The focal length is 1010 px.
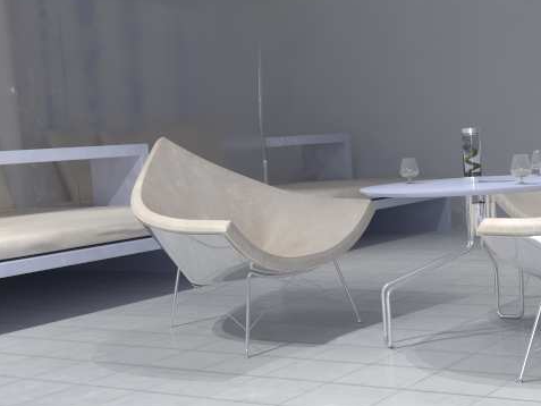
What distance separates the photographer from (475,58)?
7454mm

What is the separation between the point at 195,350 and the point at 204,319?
644 mm

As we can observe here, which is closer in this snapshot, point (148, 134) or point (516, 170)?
point (516, 170)

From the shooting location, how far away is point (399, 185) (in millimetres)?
3501

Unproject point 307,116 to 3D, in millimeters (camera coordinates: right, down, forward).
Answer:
(315, -722, 8401)

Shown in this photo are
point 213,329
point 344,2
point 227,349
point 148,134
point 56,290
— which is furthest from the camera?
point 344,2

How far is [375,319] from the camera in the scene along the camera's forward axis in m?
3.90

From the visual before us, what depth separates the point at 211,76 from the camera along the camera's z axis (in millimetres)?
5666

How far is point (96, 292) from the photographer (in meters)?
5.28

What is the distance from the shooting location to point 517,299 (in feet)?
13.4

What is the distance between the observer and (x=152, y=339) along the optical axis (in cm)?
383

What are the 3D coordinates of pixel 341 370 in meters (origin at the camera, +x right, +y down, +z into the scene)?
(0.22, 0.52, 3.08)

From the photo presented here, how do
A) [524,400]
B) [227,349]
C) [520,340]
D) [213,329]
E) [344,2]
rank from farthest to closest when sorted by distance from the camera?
[344,2], [213,329], [227,349], [520,340], [524,400]

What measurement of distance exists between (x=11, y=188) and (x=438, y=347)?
161 inches

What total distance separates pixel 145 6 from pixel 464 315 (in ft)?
9.89

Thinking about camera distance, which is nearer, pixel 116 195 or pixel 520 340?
pixel 520 340

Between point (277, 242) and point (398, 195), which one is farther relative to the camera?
point (277, 242)

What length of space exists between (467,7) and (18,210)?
3575mm

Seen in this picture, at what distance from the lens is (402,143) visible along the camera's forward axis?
7.89 m

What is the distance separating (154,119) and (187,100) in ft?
0.89

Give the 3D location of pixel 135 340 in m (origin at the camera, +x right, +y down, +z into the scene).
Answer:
(-0.50, 0.52, 3.83)

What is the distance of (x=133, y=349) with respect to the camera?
3.66 m

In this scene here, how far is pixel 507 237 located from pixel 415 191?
526 mm
